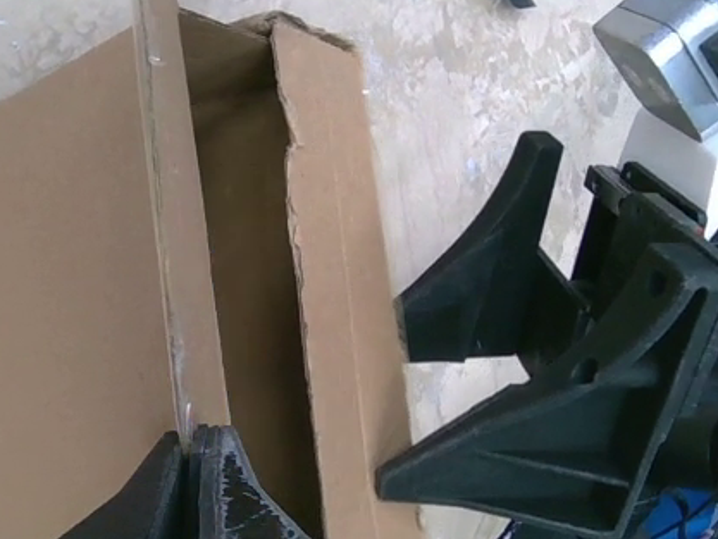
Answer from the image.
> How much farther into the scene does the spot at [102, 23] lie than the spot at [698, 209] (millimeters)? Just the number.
126
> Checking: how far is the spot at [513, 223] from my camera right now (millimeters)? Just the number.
311
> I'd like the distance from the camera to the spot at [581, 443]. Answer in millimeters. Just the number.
253
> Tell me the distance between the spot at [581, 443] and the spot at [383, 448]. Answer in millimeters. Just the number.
64
